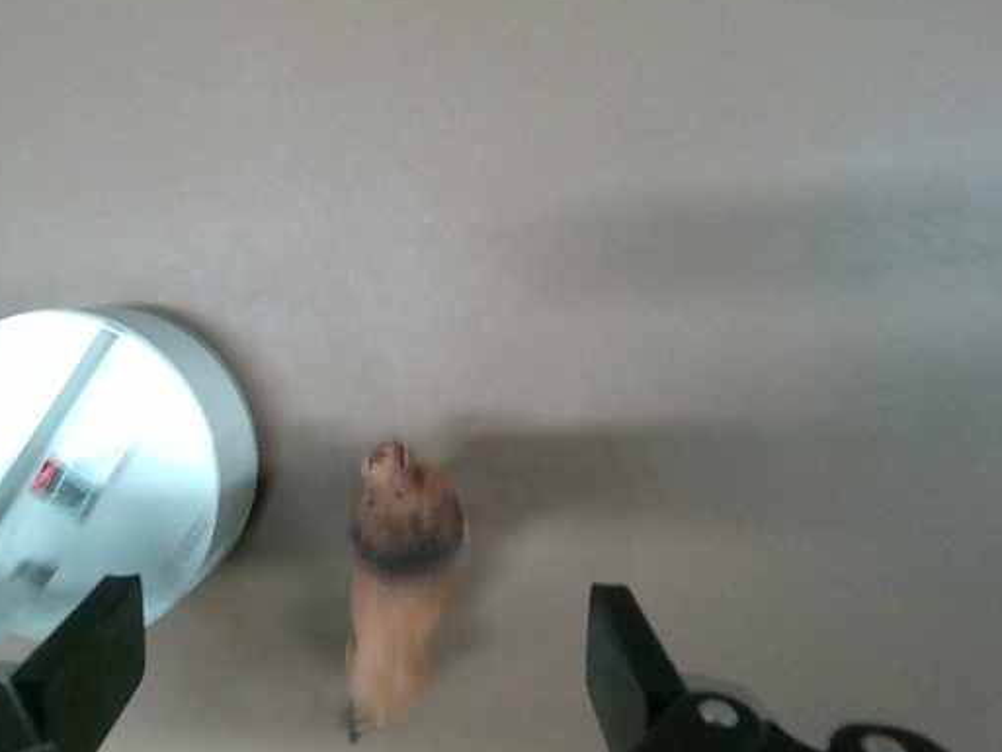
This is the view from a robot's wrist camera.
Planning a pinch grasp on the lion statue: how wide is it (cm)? 2.9
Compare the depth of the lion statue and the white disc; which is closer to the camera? lion statue
